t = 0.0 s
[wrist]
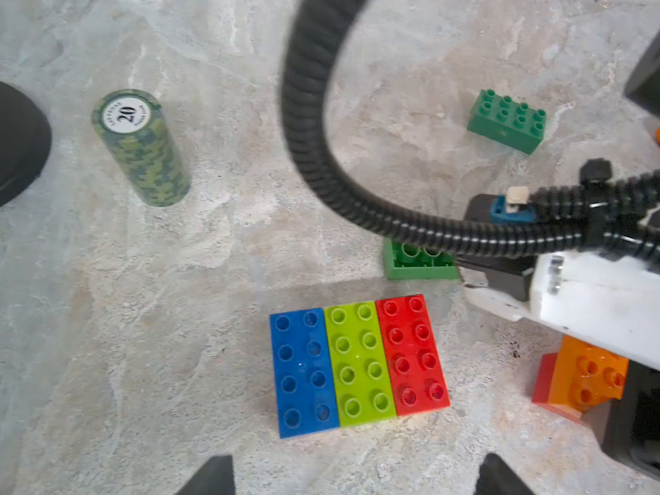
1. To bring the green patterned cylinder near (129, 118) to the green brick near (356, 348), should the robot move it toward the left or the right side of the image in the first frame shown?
Right.
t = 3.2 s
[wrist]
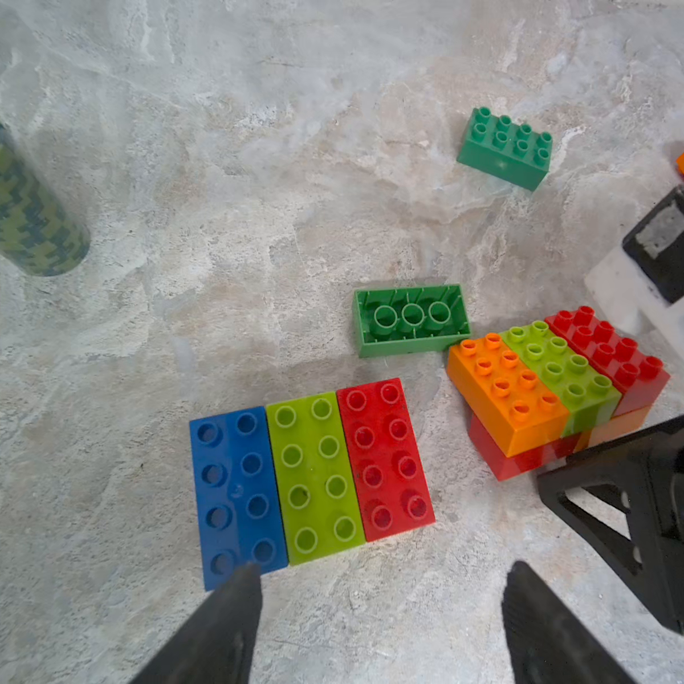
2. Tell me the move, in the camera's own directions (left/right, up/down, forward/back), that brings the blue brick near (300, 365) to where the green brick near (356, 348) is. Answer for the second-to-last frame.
1.2 in right, then 0.2 in up, then 0.3 in forward.
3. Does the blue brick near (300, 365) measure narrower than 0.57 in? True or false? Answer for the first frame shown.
False.
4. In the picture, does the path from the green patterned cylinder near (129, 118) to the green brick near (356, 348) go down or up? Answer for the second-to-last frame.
Down.
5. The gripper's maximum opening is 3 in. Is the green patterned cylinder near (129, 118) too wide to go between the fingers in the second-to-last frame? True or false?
False.
